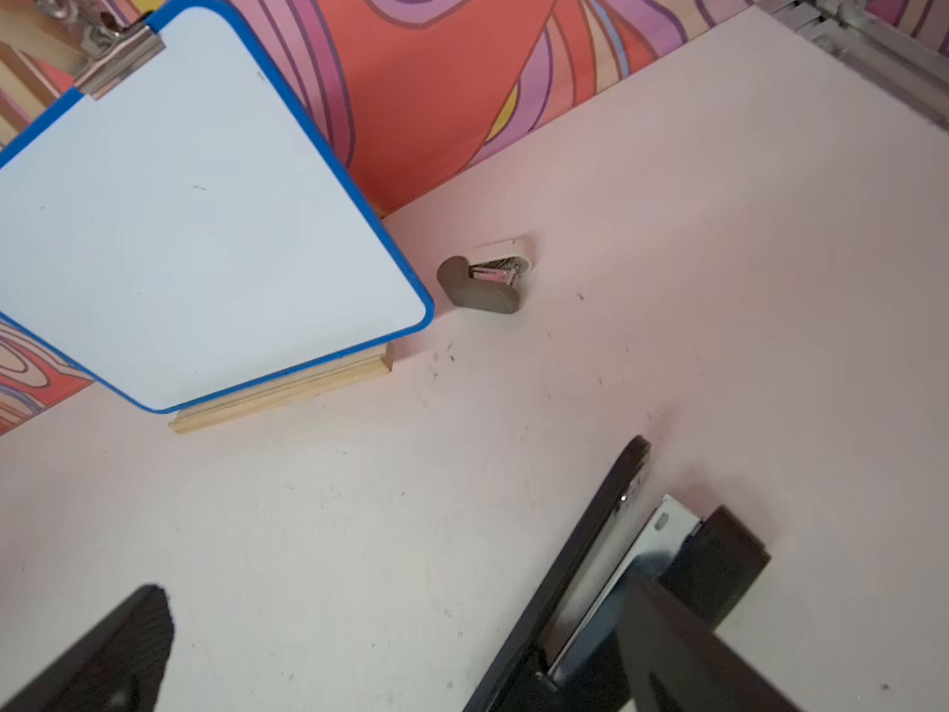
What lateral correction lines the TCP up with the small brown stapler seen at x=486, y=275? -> 5.7 centimetres right
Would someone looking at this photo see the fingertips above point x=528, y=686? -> yes
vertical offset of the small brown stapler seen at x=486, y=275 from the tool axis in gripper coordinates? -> 4.0 centimetres down
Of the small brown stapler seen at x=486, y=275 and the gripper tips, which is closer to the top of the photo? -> the small brown stapler seen at x=486, y=275
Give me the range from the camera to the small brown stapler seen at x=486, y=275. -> 37.0 centimetres
